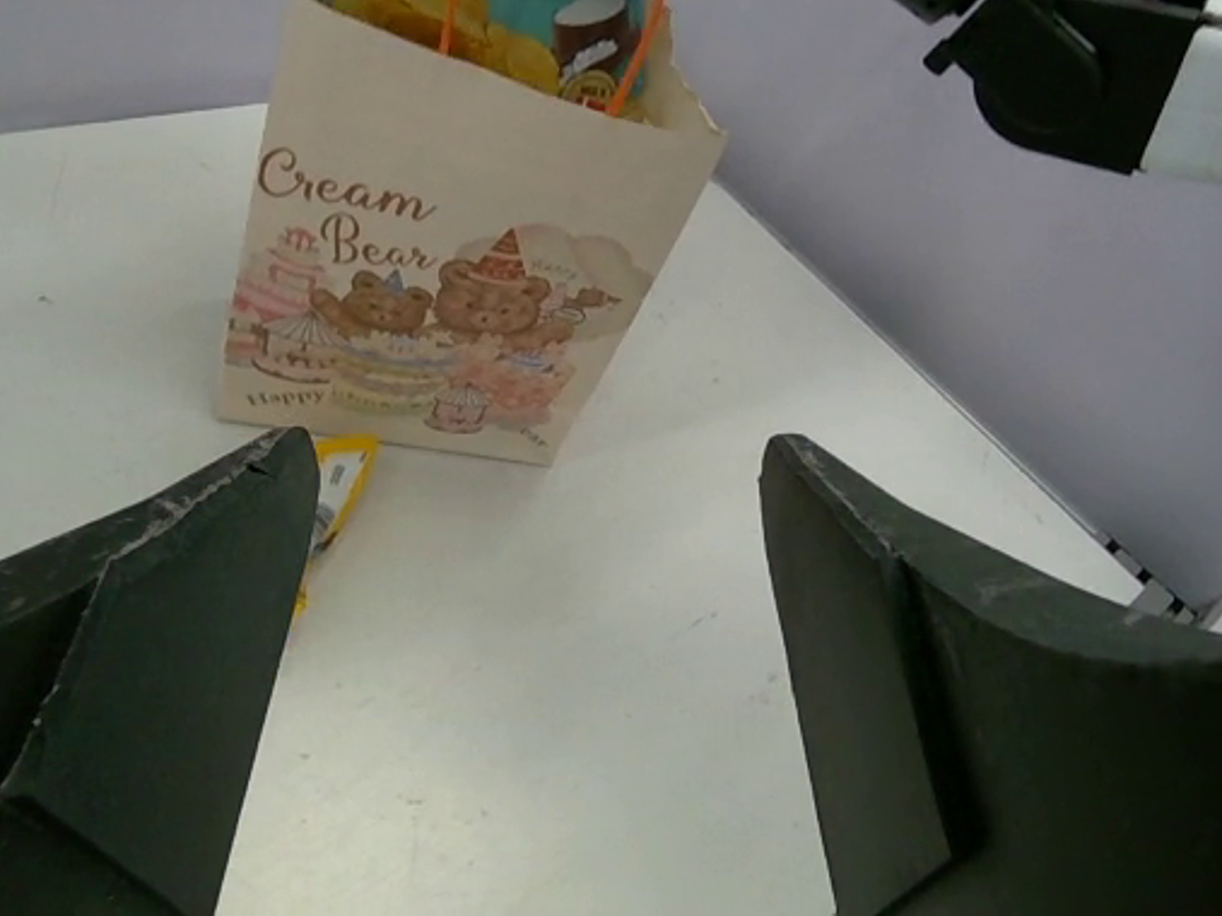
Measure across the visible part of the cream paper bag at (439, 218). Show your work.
Physical span ≈ 19.7 cm
Endpoints: (253, 190), (665, 253)
Apparent span = √((665 − 253)² + (253 − 190)²) = 417 px
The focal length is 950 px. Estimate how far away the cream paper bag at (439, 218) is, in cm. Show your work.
Depth = focal length × physical span / apparent span = 950 × 19.7 / 417 = 44.9 cm
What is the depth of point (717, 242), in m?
0.847
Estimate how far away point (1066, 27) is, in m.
0.322
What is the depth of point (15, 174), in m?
0.641
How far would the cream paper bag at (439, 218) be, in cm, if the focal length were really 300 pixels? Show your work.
Depth = focal length × physical span / apparent span = 300 × 19.7 / 417 = 14.2 cm
